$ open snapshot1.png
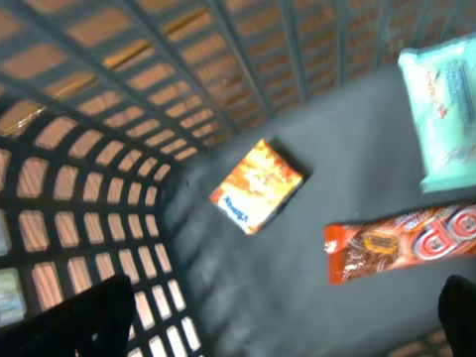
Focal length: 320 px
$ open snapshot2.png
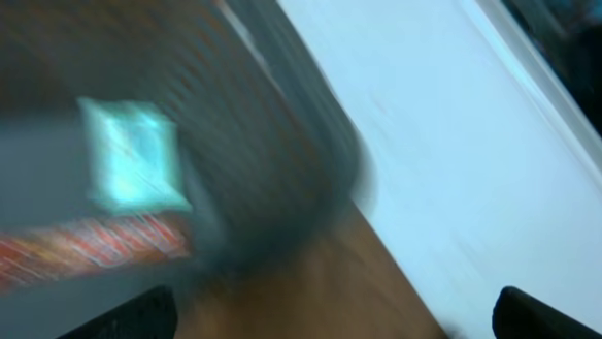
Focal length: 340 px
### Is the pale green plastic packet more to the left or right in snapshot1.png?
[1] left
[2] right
2

